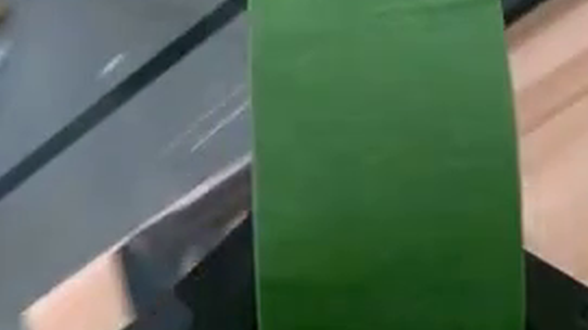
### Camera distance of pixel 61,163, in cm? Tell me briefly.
The camera is separated from pixel 61,163 by 189.1 centimeters.

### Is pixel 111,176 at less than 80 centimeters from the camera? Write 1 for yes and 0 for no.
0

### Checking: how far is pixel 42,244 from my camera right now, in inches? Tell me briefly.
Along the camera's viewing axis, pixel 42,244 is 71.5 inches out.

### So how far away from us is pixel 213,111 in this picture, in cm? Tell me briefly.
The estimated depth of pixel 213,111 from the camera is 168.7 centimeters.

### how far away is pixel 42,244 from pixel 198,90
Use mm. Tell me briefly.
In the real scene, pixel 198,90 and pixel 42,244 are separated by 567 millimeters, point to point.

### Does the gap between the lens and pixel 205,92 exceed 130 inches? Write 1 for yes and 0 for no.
0

